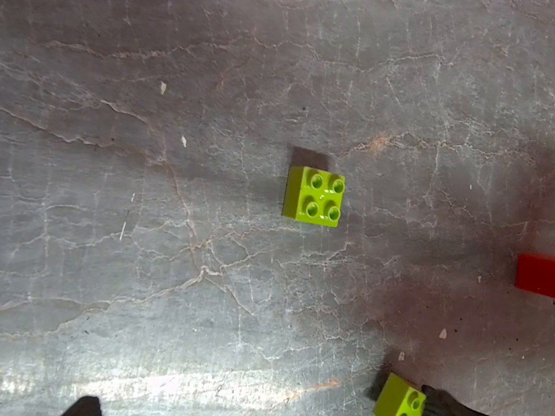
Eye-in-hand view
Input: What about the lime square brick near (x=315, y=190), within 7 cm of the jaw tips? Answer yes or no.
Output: no
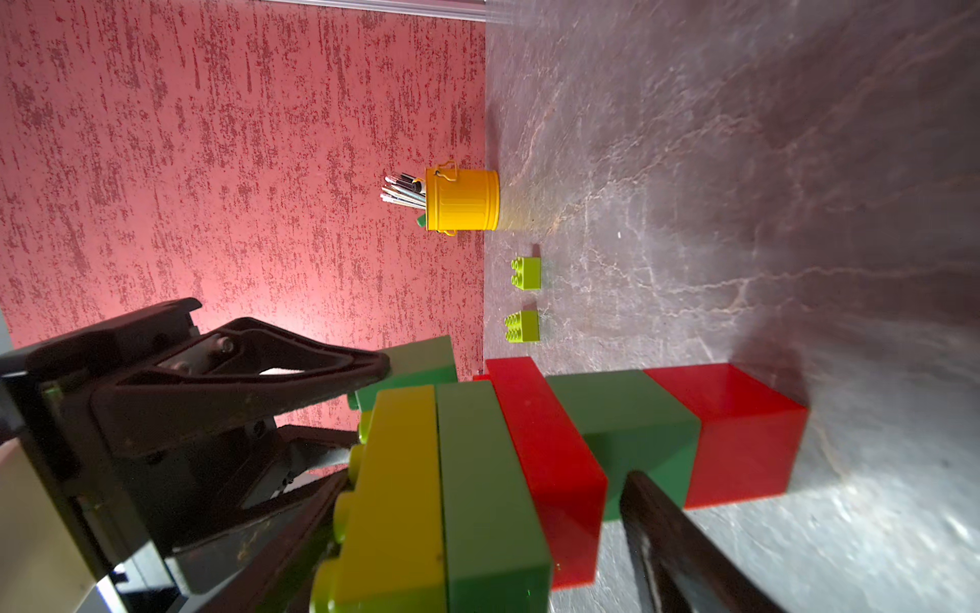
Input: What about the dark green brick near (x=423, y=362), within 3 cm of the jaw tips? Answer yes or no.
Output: no
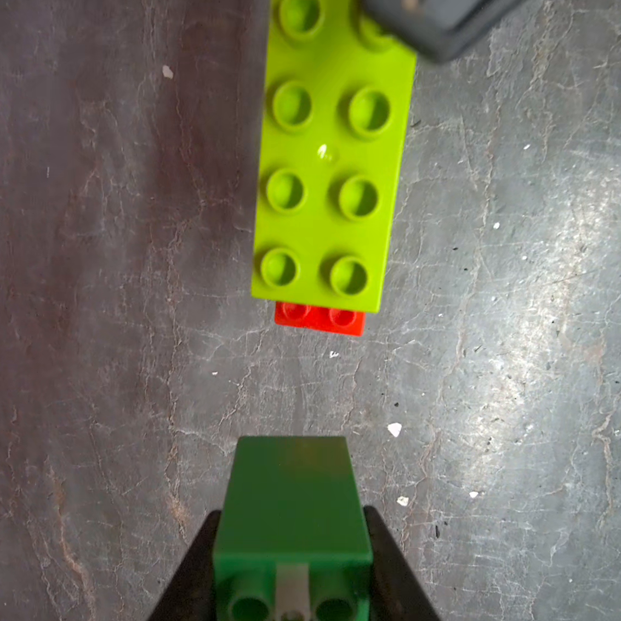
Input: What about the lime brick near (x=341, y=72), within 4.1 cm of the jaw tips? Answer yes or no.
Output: no
